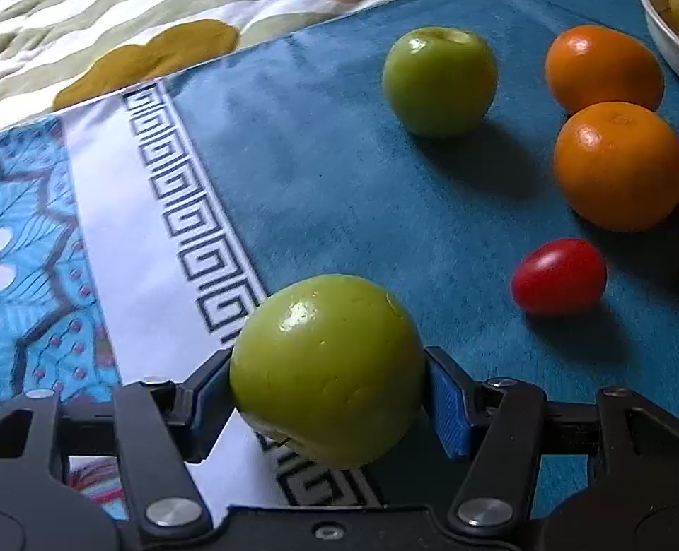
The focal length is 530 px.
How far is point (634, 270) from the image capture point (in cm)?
19.5

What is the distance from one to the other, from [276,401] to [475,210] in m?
0.13

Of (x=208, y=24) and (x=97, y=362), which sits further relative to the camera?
(x=208, y=24)

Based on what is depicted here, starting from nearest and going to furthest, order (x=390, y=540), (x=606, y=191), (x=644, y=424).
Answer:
(x=390, y=540) → (x=644, y=424) → (x=606, y=191)

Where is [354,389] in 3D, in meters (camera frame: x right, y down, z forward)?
(0.003, 0.026, 0.118)

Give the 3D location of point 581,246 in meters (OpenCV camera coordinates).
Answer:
(0.086, -0.009, 0.174)

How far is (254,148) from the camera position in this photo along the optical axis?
241mm

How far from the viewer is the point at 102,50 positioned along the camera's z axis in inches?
24.66

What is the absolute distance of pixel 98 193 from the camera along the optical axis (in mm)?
229

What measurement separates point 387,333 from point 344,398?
18mm

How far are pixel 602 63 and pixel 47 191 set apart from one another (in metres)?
0.27

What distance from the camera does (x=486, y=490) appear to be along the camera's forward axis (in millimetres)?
70

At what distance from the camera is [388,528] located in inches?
2.53

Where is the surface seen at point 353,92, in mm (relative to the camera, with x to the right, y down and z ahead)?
(7, -94, 261)

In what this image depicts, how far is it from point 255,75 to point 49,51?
592 mm

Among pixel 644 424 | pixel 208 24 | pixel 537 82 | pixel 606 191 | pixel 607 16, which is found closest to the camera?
pixel 644 424

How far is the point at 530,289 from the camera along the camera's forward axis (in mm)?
174

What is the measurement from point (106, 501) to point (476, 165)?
202 mm

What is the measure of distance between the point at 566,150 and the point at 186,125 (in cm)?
18.0

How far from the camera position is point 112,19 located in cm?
67.0

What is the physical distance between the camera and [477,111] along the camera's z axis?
0.22 metres

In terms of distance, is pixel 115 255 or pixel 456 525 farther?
pixel 115 255

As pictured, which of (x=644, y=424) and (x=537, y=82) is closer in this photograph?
(x=644, y=424)
